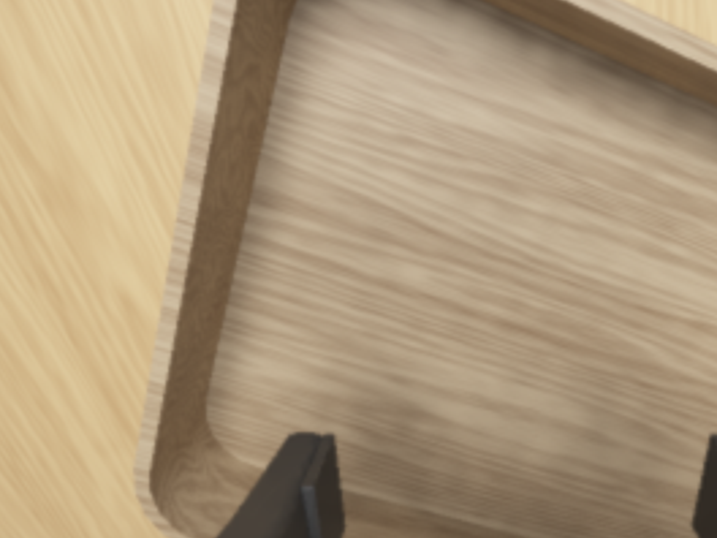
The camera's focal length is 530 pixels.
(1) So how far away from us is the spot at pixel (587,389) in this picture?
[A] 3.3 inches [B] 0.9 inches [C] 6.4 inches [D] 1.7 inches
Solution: C
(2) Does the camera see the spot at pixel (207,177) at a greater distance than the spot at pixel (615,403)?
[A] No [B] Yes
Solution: A
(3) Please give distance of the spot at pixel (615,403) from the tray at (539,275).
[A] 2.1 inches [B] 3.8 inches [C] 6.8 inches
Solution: A
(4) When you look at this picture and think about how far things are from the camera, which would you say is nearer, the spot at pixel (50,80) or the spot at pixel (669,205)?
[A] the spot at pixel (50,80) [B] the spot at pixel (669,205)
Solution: B
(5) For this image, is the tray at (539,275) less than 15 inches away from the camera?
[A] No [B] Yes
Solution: B
